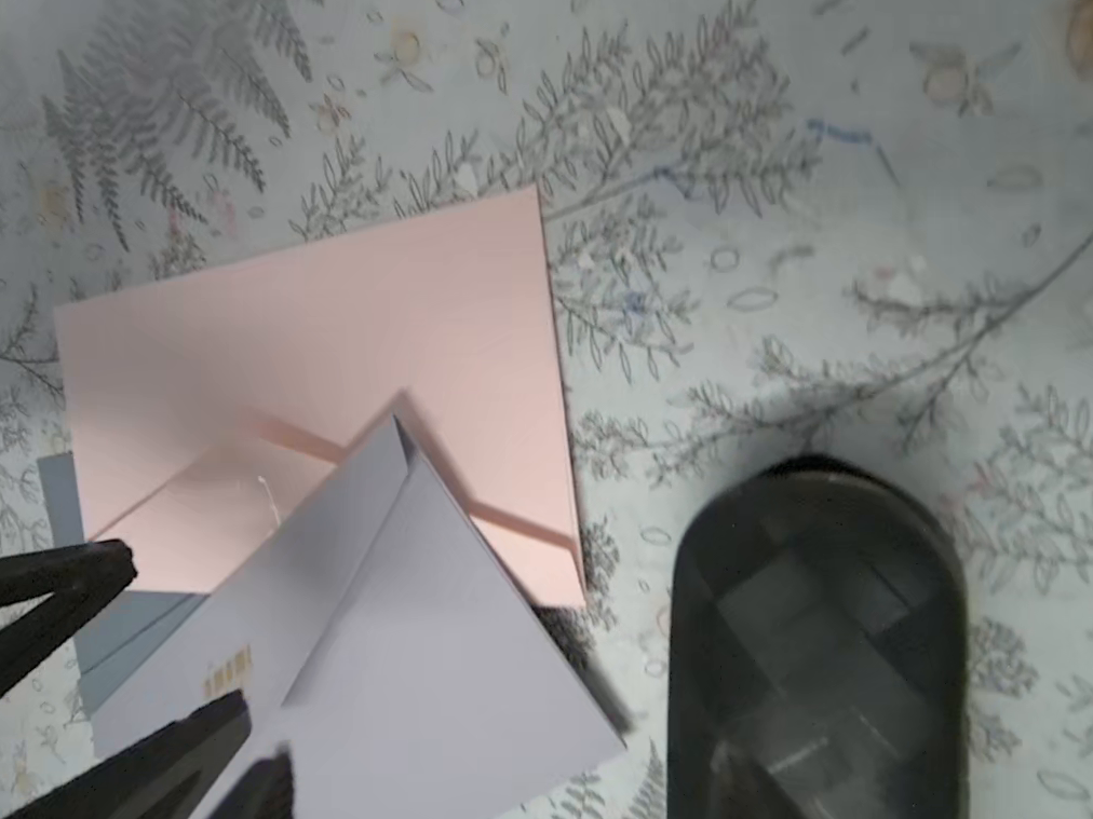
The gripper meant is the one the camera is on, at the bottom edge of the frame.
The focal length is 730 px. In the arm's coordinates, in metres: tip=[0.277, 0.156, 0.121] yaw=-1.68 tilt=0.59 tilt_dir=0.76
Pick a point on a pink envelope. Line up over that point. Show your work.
Pink envelope: at (234, 369)
Where the gripper would land: (667, 590)
Offset right in the image ≈ -0.160 m
Offset up in the image ≈ 0.040 m
Image right, in the arm's axes = (cos(yaw), sin(yaw)) = (cos(-1.68), sin(-1.68)) = (-0.109, -0.994)
Image up, in the arm's axes = (-sin(yaw), cos(yaw)) = (0.994, -0.109)
Move = offset right · image right + offset up · image up = -0.160 · (-0.109, -0.994) + 0.040 · (0.994, -0.109) = (0.057, 0.155) m
Goal = tip + move = (0.277, 0.156) + (0.057, 0.155) = (0.334, 0.311) m
Distance to move = √(0.057² + 0.155²) = 0.165 m
Lined up to begin with (within 0.02 m)? 0.165 ≥ 0.02, so no
